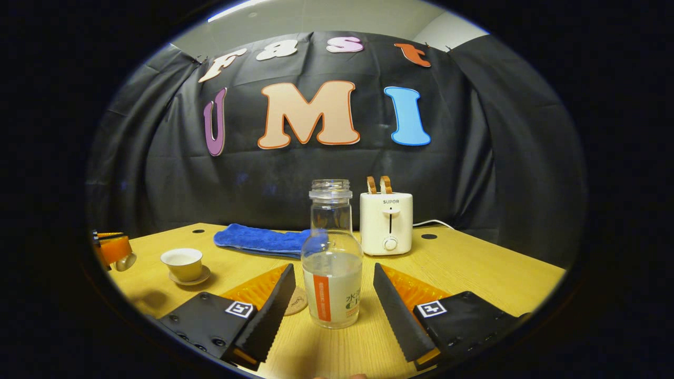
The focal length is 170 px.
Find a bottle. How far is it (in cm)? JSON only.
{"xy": [333, 284], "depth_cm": 13.8}
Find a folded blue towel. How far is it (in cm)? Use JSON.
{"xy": [257, 239], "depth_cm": 41.0}
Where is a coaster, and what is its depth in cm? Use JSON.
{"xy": [298, 303], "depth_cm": 20.4}
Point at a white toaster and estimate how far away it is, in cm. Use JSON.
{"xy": [386, 223], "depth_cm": 38.6}
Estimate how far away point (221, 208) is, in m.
0.590
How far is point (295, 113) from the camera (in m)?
0.569
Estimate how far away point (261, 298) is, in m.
0.084
